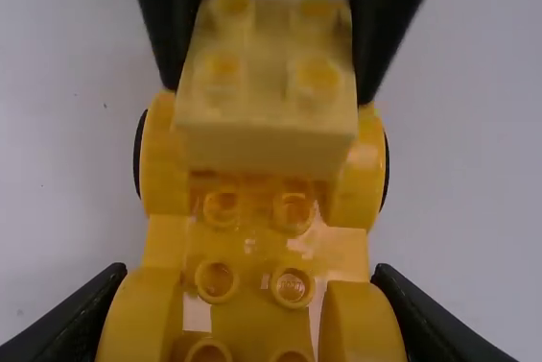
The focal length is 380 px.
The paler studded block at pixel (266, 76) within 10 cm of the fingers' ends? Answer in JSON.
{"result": true}
